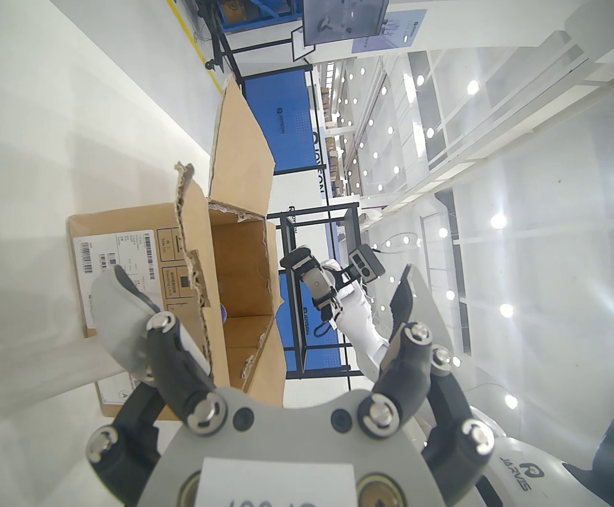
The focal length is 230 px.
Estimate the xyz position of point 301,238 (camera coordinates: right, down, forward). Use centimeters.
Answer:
(11.2, -27.1, 326.5)

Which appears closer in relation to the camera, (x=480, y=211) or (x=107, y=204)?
(x=107, y=204)

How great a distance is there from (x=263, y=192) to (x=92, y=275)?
11.46 inches

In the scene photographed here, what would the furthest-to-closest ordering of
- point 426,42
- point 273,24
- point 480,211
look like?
point 480,211 > point 426,42 > point 273,24

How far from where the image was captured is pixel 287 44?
2819 millimetres

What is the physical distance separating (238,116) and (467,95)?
5.423 meters

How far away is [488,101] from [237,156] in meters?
5.325

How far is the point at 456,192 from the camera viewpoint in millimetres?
4564

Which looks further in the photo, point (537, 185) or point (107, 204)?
point (537, 185)

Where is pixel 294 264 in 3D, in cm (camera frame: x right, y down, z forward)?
(0.1, 1.2, 41.7)

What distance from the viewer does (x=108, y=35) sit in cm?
102.7

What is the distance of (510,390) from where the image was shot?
3.775 meters

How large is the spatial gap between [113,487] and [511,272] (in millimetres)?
5430

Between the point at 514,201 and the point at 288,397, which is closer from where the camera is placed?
the point at 288,397

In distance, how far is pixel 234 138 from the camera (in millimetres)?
257

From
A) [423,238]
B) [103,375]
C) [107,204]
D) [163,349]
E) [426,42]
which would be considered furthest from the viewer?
[423,238]

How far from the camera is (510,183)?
12.256 feet

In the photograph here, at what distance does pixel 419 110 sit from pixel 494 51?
143.4 centimetres

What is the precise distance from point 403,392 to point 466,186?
5673 millimetres

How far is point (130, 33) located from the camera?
118.4cm

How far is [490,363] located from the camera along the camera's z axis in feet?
13.835

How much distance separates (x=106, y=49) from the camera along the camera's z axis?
3.340 feet

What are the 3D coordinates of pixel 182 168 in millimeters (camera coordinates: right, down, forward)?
(-54, -43, 109)
